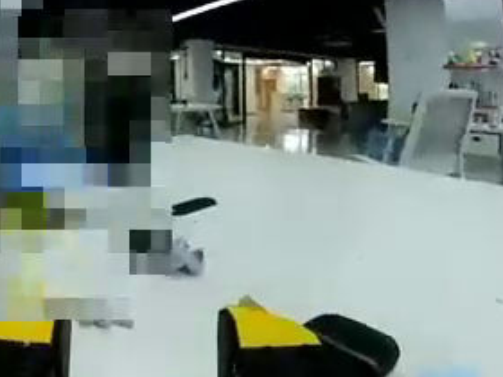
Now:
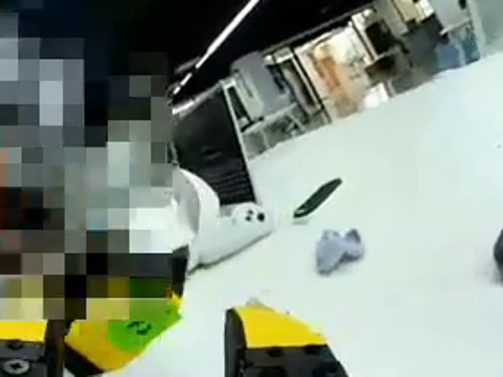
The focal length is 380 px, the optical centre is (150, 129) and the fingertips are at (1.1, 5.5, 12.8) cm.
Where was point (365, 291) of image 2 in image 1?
[183, 304]
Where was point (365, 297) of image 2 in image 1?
[184, 309]
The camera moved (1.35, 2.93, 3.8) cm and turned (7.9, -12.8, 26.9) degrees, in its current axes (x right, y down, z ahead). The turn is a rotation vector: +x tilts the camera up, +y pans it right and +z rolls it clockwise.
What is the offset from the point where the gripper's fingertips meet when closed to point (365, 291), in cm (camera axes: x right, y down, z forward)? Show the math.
In image 1: (183, 304)
Lens distortion: too large to triangulate
Estimated depth ≈ 26.7 cm
Right of the camera ≈ 18.5 cm
Down from the camera ≈ 14.0 cm
From the fingertips = (right, down, depth) − fingertips = (18.5, 14.0, 26.7) − (1.1, 5.5, 12.8) = (17.4, 8.5, 13.9) cm
If I closed now, would that point be between the fingertips? no
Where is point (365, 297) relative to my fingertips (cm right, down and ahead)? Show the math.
In image 1: (184, 309)
Lens distortion: too large to triangulate
Estimated depth ≈ 25.9 cm
Right of the camera ≈ 18.1 cm
Down from the camera ≈ 14.1 cm
From the fingertips = (right, down, depth) − fingertips = (18.1, 14.1, 25.9) − (1.1, 5.5, 12.8) = (17.0, 8.6, 13.1) cm
If I closed now, would that point be between the fingertips? no
